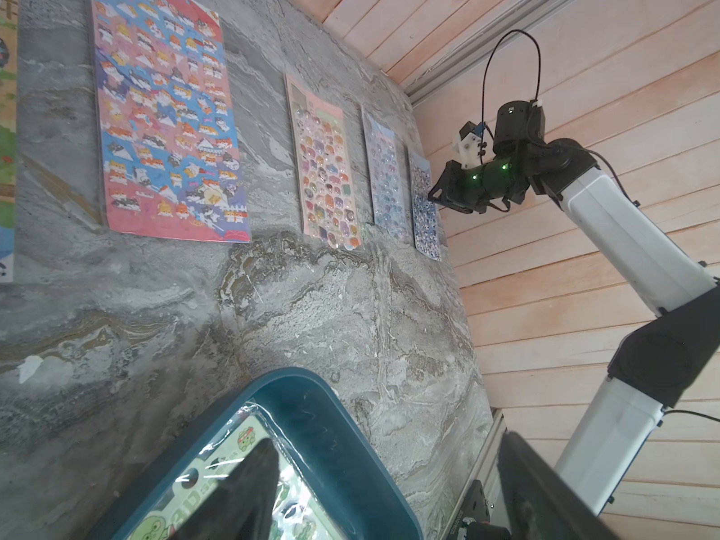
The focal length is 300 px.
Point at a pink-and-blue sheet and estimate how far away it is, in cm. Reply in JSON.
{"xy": [166, 131], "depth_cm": 23.5}
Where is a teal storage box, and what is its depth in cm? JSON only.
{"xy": [338, 434], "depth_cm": 23.8}
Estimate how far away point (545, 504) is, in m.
0.067
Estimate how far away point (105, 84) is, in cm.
20.6
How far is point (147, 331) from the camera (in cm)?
19.8
